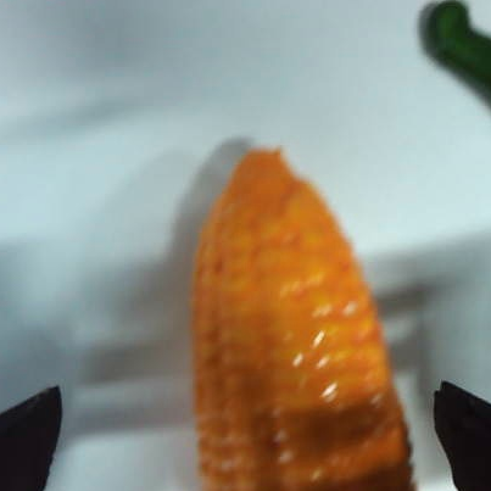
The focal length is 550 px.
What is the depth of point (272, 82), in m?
0.146
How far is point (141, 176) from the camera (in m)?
0.145
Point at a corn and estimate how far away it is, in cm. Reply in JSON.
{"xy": [302, 414], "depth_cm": 10.8}
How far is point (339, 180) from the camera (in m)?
0.150
